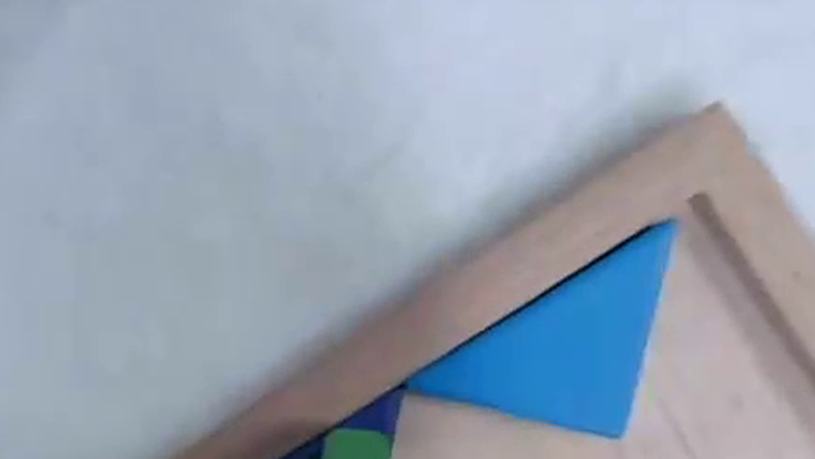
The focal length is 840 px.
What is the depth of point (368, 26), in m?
0.15
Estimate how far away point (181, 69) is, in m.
0.15
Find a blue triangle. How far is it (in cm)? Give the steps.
Pixel: (559, 352)
Endpoints: (536, 299), (620, 433)
Size in pixels = sqrt((620 - 536)^2 + (433 - 299)^2) = 158 px
True size ≈ 2.6 cm
Depth = focal length * true size / size in pixels = 840 * 2.6 / 158 = 13.8 cm
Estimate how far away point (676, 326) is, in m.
0.14
